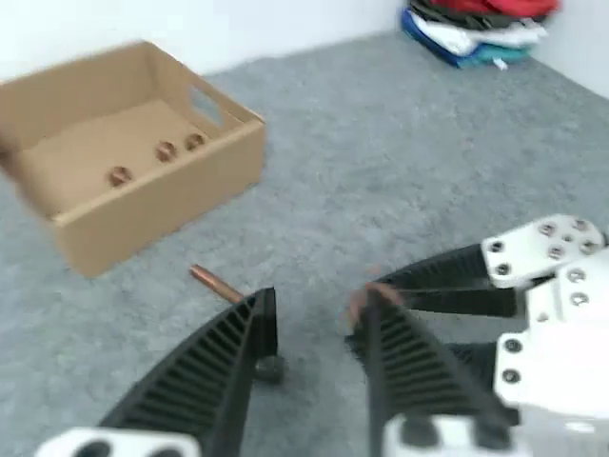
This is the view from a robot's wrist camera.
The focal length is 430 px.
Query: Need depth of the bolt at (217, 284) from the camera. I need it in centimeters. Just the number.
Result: 33.5
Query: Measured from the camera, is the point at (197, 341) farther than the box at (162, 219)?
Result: nope
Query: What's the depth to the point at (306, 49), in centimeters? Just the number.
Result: 62.6
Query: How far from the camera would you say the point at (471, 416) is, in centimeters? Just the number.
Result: 7.7
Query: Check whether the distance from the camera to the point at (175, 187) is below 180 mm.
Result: nope
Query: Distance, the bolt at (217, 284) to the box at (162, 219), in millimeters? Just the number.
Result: 73
